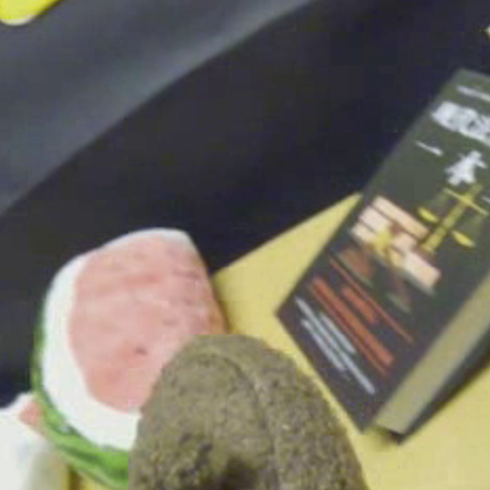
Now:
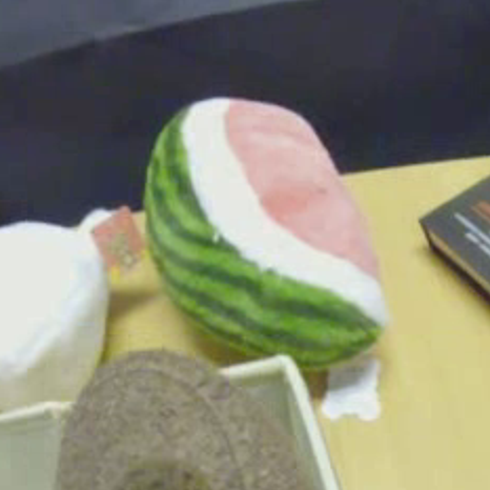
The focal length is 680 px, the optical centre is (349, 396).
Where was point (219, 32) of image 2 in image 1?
[91, 164]
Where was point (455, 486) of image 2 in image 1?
out of view
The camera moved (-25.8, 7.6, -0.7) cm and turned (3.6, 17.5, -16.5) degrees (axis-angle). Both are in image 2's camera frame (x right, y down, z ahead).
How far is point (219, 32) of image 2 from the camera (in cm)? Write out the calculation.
In image 1: (91, 164)
Lens distortion: too large to triangulate
Estimated depth ~ 58.3 cm
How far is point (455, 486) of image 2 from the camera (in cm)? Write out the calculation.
In image 1: out of view, so can't triangulate
Estimated depth ~ 38.9 cm
